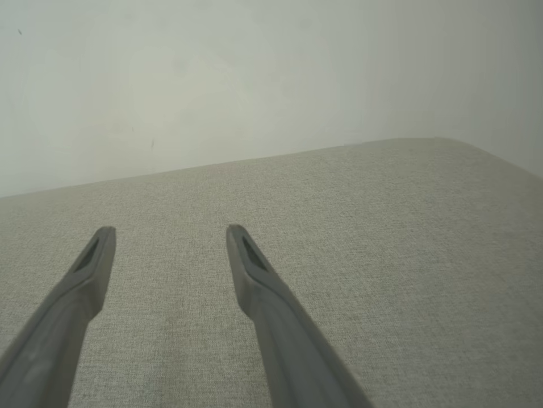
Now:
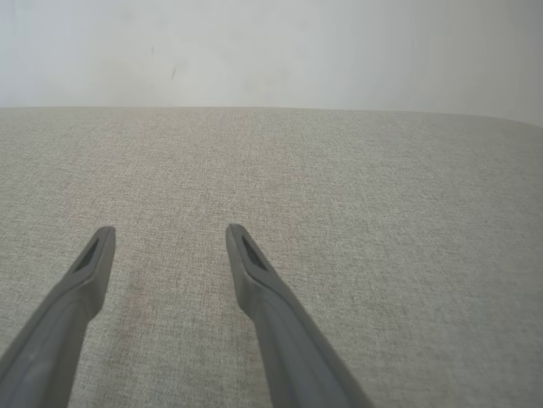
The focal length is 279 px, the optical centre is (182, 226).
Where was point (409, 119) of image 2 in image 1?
[336, 155]
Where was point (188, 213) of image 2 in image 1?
[182, 256]
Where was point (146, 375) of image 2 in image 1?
[173, 363]
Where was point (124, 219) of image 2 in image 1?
[139, 268]
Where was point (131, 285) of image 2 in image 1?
[152, 311]
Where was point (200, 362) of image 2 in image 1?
[205, 349]
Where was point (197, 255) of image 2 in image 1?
[193, 283]
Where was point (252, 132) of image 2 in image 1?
[219, 188]
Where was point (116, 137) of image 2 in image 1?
[119, 209]
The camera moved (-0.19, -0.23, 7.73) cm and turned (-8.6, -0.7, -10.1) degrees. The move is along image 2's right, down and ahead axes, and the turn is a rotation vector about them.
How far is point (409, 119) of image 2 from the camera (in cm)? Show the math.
Match in image 1: (336, 155)
Lens distortion: too large to triangulate
Depth by eye ≈ 27.6 cm
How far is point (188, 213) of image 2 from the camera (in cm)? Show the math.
Match in image 1: (182, 256)
Lens distortion: small
Corrected for the turn = (182, 256) rotated by (8.6, 0.7, 10.1) degrees = (184, 214)
Shift in x = 184 − 188 = -4 px, too small to triangulate
Depth by eye ≈ 17.7 cm
